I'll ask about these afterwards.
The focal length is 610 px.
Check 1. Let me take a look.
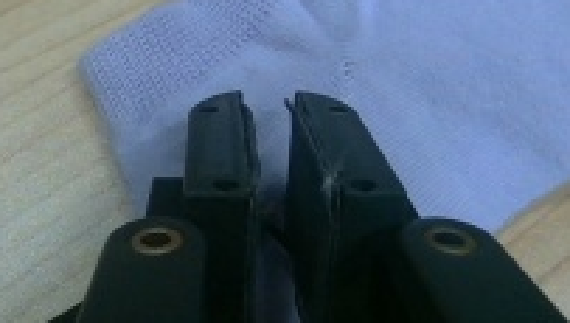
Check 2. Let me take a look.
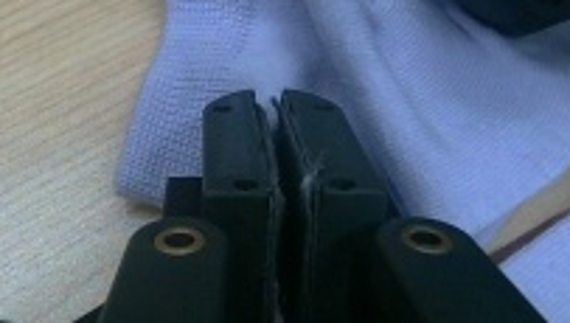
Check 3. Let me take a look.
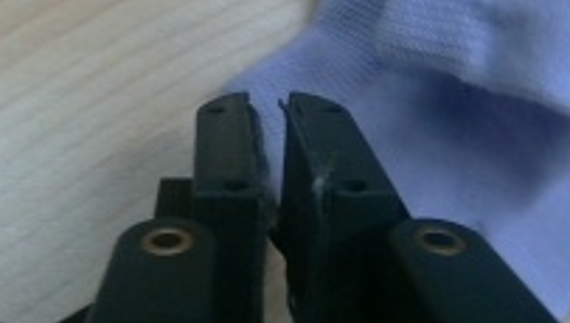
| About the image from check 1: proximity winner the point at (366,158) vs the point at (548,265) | point at (366,158) |
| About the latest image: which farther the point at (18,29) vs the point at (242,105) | point at (18,29) |
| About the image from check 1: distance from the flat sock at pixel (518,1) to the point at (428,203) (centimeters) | 5.5 |
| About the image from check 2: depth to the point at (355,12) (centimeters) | 10.0 |
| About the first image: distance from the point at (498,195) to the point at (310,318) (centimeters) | 4.5 |
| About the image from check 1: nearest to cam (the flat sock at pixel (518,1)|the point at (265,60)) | point at (265,60) |
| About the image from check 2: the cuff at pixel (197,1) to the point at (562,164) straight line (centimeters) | 7.0 |
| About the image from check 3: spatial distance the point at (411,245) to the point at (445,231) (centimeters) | 0.5 |
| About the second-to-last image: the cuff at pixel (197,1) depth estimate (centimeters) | 11.1 |
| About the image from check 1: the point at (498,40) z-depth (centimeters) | 12.6 |
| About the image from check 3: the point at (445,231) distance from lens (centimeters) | 7.3 |
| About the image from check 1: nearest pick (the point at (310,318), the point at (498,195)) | point at (310,318) |
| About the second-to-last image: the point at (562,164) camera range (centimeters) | 10.9 |
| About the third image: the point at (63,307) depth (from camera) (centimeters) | 10.6 |
